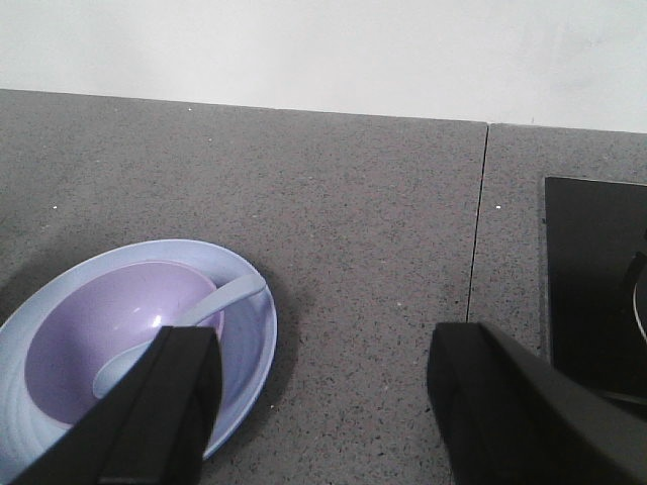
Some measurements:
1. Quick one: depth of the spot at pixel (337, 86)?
about 24.9 in
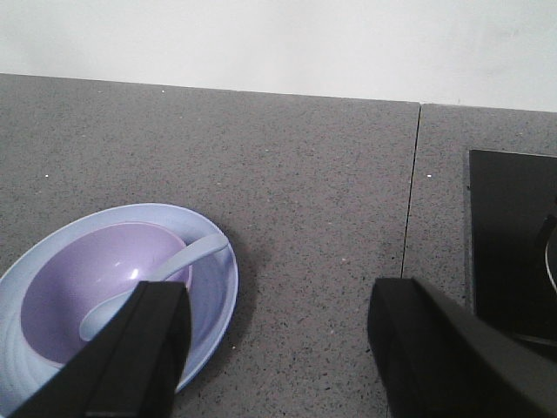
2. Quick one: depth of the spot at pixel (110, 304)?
about 15.3 in
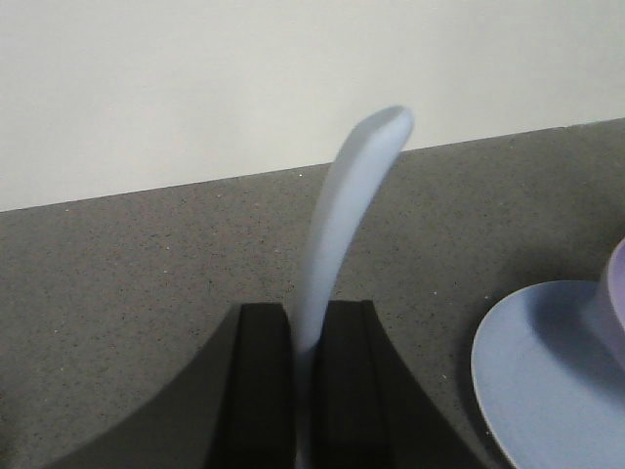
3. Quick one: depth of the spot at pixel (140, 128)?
about 22.2 in
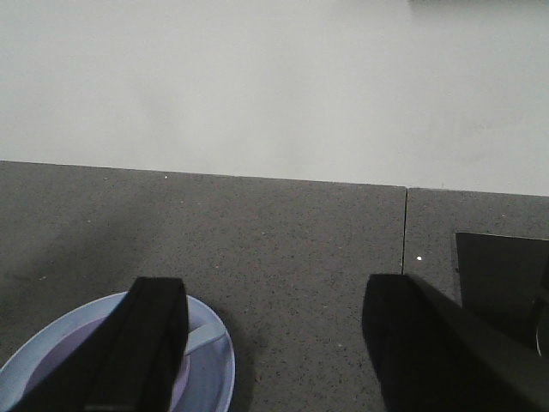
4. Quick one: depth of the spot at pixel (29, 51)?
about 27.8 in
